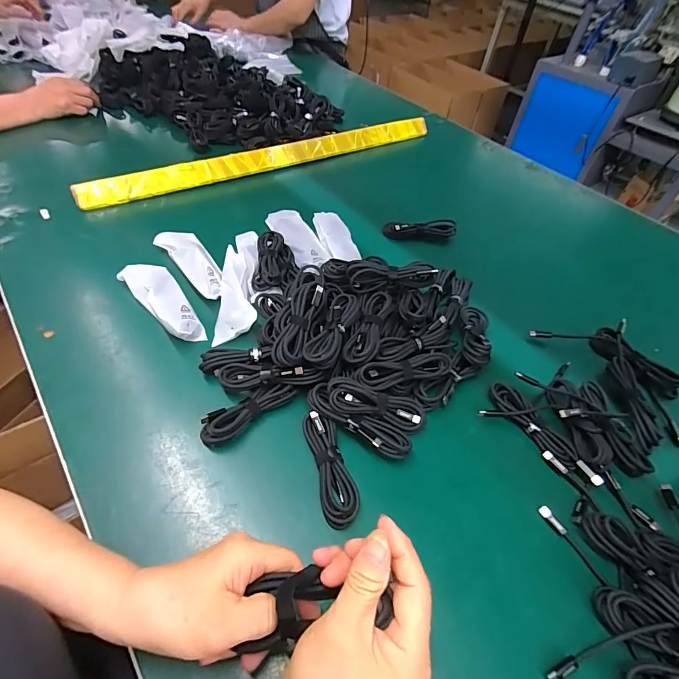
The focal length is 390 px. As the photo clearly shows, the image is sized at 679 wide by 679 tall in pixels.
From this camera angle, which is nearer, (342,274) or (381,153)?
(342,274)

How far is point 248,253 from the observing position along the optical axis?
1.844 ft

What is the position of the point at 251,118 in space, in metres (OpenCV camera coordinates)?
(-0.185, -0.463, 0.816)

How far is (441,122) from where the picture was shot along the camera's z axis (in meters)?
1.000

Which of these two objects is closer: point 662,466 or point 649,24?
point 662,466

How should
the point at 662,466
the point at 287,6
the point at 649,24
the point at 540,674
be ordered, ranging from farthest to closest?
1. the point at 649,24
2. the point at 287,6
3. the point at 662,466
4. the point at 540,674

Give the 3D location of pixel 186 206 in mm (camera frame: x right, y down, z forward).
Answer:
(-278, -242, 707)

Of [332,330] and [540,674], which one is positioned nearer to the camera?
[540,674]

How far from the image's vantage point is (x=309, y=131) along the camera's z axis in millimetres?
863

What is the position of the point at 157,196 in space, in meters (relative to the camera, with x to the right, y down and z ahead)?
(-0.318, -0.250, 0.677)

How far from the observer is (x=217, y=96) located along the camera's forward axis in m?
0.840

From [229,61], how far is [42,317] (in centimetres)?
81.0

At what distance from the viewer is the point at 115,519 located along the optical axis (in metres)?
0.341

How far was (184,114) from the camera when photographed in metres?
0.845

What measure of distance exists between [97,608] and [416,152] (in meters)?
0.961

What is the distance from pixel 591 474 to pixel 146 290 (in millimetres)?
542

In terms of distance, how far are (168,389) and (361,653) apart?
0.343m

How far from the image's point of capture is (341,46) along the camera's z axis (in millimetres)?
1390

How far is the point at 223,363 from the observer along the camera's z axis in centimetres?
43.9

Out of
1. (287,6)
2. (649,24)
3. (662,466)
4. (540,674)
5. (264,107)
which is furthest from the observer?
(649,24)

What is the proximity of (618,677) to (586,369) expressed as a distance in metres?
0.313

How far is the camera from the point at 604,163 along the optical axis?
2036 millimetres

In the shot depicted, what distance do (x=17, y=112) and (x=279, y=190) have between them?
0.543 meters
